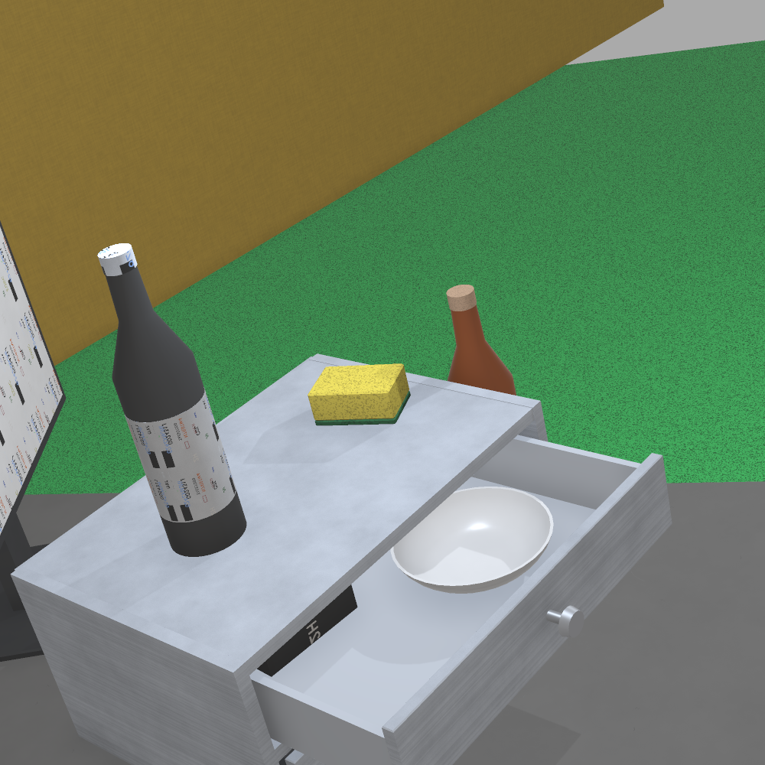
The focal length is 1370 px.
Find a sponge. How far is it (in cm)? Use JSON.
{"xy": [359, 395], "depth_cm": 142.2}
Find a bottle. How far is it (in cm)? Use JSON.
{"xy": [170, 418], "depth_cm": 122.0}
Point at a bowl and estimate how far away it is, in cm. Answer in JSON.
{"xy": [476, 540], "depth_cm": 137.8}
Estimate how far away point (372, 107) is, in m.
4.940
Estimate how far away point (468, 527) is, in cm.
139.2
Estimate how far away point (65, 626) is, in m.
1.310
